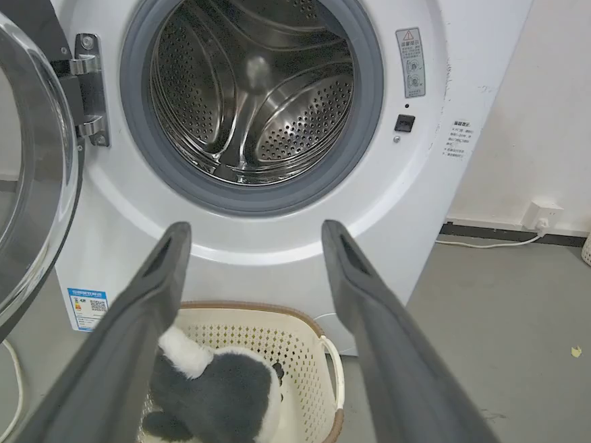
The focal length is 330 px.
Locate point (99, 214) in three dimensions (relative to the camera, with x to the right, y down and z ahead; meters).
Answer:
(-0.298, -0.012, 0.473)

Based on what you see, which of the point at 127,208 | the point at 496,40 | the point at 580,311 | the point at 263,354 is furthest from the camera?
the point at 580,311

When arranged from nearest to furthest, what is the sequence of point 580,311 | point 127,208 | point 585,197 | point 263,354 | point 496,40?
point 496,40 → point 127,208 → point 263,354 → point 580,311 → point 585,197

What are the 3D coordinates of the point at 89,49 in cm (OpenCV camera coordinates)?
(-25.3, -21.3, 38.3)

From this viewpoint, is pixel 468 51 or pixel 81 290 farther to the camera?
pixel 81 290

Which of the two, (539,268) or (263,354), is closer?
(263,354)

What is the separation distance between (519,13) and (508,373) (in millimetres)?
693

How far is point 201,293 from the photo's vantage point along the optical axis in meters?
0.551

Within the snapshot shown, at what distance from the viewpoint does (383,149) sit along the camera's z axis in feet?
1.549

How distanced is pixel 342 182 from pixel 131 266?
366 millimetres

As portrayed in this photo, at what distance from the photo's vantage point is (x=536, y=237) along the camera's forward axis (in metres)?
1.194

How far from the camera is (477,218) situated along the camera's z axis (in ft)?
3.834

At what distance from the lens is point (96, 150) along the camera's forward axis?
444 millimetres

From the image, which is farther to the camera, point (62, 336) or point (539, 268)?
point (539, 268)

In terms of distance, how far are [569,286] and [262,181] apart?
105.2 centimetres

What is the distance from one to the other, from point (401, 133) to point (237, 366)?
41.5 centimetres

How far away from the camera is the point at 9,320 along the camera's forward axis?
0.920 ft

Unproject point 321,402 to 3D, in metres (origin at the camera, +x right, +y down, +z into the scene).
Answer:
(0.039, 0.272, 0.479)

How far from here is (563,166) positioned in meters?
1.090

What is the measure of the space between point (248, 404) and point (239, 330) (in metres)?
0.138

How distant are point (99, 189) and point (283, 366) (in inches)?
16.82

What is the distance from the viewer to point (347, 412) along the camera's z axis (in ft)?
1.935

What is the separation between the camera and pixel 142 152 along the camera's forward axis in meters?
0.449
